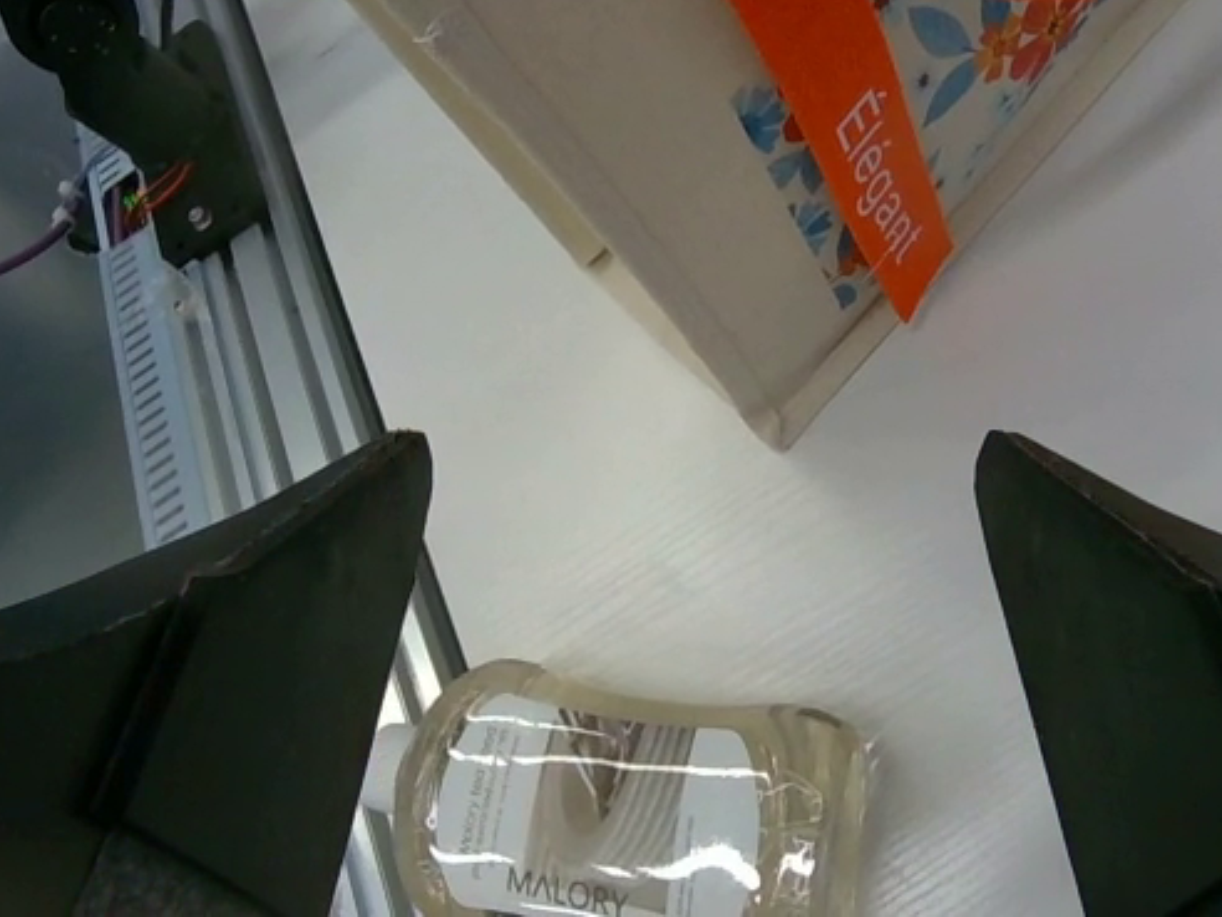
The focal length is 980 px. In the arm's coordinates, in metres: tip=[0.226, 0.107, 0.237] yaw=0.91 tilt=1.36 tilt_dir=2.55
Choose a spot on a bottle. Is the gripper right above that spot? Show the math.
Bottle: at (542, 793)
Where the gripper would land: (908, 668)
Error right in the picture ≈ -0.118 m
Error up in the picture ≈ -0.039 m
Picture right, in the arm's axes = (cos(yaw), sin(yaw)) = (cos(0.91), sin(0.91)) = (0.614, 0.790)
Picture up, in the arm's axes = (-sin(yaw), cos(yaw)) = (-0.790, 0.614)
Move = error right × picture right + error up × picture up = -0.118 × (0.614, 0.790) + (-0.039) × (-0.790, 0.614) = (-0.042, -0.117) m
New position = tip + move = (0.226, 0.107) + (-0.042, -0.117) = (0.184, -0.010) m
Distance to move = √((-0.042)² + (-0.117)²) = 0.124 m
Lined up (within 0.02 m)? 0.124 ≥ 0.02, so no
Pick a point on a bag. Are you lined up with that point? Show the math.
Bag: at (753, 78)
Where the gripper would land: (908, 668)
Error right in the picture ≈ -0.008 m
Error up in the picture ≈ 0.137 m
Picture right, in the arm's axes = (cos(yaw), sin(yaw)) = (cos(0.91), sin(0.91)) = (0.614, 0.790)
Picture up, in the arm's axes = (-sin(yaw), cos(yaw)) = (-0.790, 0.614)
Move = error right × picture right + error up × picture up = -0.008 × (0.614, 0.790) + 0.137 × (-0.790, 0.614) = (-0.113, 0.078) m
New position = tip + move = (0.226, 0.107) + (-0.113, 0.078) = (0.113, 0.185) m
Distance to move = √((-0.113)² + 0.078²) = 0.137 m
Lined up (within 0.02 m)? 0.137 ≥ 0.02, so no
